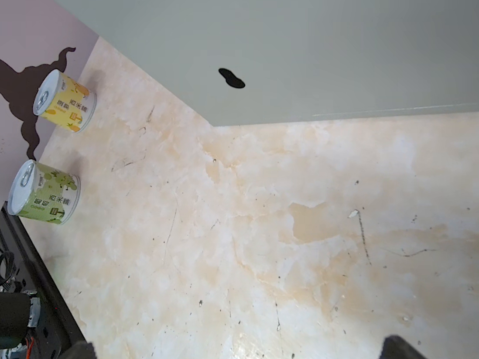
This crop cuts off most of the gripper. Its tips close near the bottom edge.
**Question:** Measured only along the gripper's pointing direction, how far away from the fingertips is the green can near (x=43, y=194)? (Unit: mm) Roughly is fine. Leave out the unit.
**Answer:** 291

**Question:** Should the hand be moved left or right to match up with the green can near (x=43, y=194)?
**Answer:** left

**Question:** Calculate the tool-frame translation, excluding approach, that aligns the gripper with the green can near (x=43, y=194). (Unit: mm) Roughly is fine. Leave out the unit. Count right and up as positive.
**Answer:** -257, -101

